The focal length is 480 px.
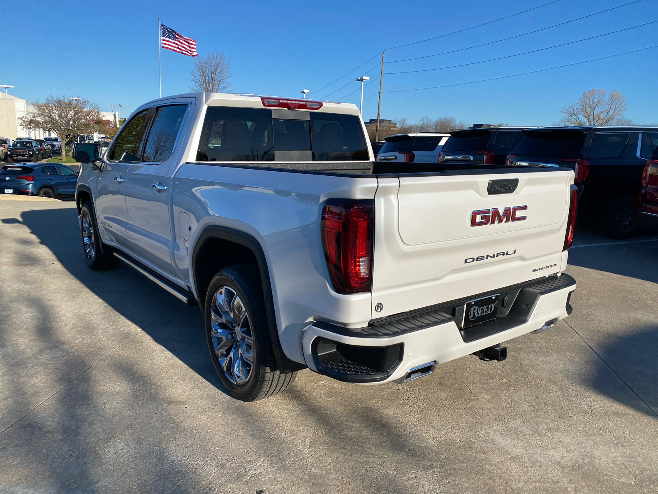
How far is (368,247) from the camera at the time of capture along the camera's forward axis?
221cm

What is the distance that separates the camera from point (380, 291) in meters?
2.29

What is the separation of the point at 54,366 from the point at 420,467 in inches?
108

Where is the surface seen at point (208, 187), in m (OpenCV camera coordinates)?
(-0.79, -0.39, 3.15)

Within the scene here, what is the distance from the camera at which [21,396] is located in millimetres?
3131

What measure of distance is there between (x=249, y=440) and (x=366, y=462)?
68 centimetres

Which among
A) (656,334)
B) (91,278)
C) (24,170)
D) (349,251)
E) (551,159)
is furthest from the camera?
(24,170)

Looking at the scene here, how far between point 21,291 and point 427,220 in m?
4.93

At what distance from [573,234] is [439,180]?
1.51m

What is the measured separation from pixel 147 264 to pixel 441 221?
3.08 m

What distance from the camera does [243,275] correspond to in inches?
114

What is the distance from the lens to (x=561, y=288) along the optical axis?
3.08 m

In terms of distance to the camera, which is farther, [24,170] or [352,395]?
[24,170]

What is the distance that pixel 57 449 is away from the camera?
2.61 m

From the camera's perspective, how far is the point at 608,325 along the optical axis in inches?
177

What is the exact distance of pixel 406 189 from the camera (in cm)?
224

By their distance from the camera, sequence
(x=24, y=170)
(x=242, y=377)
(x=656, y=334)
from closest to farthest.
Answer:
(x=242, y=377) < (x=656, y=334) < (x=24, y=170)

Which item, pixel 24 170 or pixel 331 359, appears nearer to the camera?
pixel 331 359

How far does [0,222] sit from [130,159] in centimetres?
641

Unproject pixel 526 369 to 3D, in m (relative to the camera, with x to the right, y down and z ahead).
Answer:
(1.49, 0.93, 3.63)

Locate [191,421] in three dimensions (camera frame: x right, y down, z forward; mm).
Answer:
(-832, 1054, 2904)

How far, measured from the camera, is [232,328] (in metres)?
3.18

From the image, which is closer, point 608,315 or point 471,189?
point 471,189
